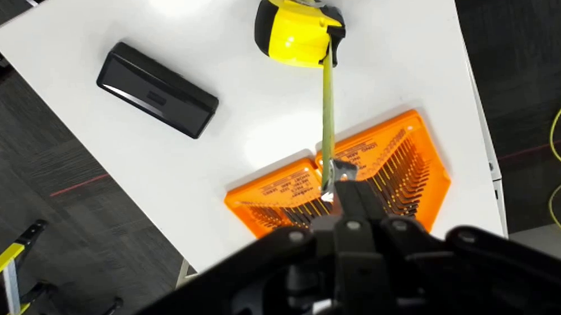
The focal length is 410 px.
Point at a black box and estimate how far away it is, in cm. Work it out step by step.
Pixel: (157, 88)
Edges: (105, 61), (210, 119)
Size in pixels = sqrt((210 - 105)^2 + (119 - 61)^2) = 120 px
Physical size: about 12.0 cm
Distance = focal length * physical size / size in pixels = 410 * 12.0 / 120 = 41.0 cm
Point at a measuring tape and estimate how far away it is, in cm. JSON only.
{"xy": [298, 30], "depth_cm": 33.3}
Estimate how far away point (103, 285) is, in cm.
244.9
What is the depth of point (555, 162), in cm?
171.5
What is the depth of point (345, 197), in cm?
15.1
